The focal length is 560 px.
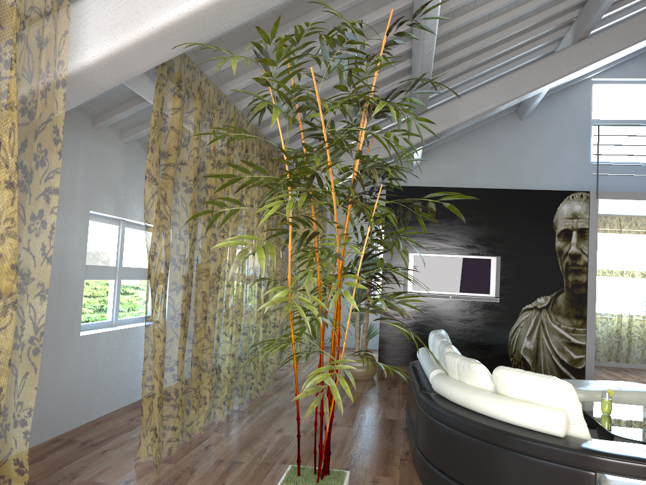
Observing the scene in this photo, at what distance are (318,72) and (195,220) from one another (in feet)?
21.6

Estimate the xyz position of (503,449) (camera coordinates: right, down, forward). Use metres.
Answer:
(0.87, 1.00, 2.70)

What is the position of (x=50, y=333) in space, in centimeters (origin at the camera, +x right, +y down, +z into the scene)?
(-184, 61, 377)

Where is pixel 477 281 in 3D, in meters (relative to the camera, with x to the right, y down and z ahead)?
(2.18, 0.55, 7.91)

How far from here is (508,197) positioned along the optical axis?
26.2 feet

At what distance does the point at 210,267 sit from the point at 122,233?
508 cm

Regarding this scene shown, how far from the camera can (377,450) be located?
3.97 metres

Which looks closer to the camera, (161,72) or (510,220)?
(510,220)

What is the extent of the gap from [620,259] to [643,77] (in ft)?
17.2

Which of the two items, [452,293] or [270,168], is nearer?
[452,293]

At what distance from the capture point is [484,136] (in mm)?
9738

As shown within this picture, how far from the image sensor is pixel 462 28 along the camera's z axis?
541cm

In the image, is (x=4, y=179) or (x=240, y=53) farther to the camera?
(x=4, y=179)

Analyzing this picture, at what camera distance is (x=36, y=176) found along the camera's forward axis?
22.8 feet

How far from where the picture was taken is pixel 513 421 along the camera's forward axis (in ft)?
9.07

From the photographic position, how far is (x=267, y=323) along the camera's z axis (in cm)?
1169

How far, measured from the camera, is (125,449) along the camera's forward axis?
3693 mm

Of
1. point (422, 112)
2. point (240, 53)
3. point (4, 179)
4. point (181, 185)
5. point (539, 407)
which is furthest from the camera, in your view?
point (4, 179)

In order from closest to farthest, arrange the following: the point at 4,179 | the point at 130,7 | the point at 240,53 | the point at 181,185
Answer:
the point at 130,7 → the point at 240,53 → the point at 181,185 → the point at 4,179

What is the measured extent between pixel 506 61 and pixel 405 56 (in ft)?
6.36

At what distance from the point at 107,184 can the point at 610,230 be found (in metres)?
13.2

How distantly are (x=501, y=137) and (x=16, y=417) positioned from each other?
325 inches

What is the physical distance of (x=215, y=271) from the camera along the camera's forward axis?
11.3 meters
